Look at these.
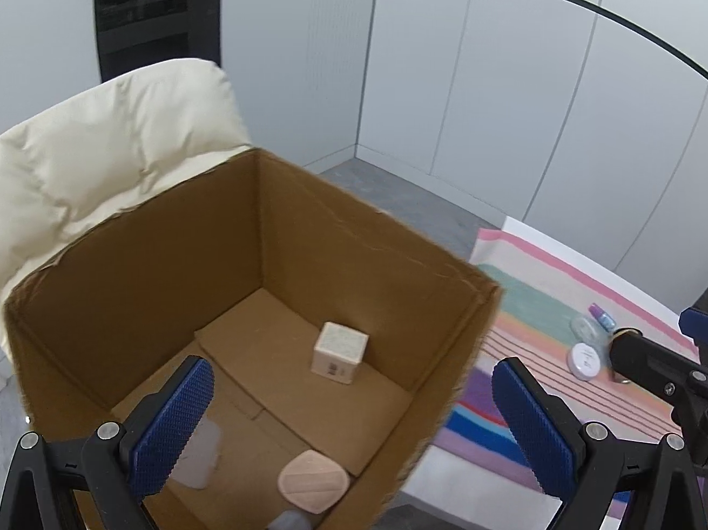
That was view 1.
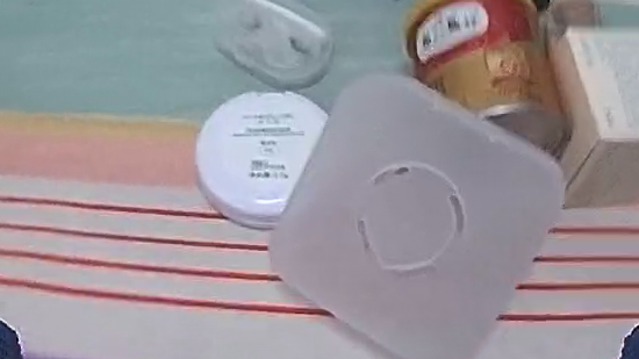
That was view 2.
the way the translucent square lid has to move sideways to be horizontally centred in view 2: left.
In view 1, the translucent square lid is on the left.
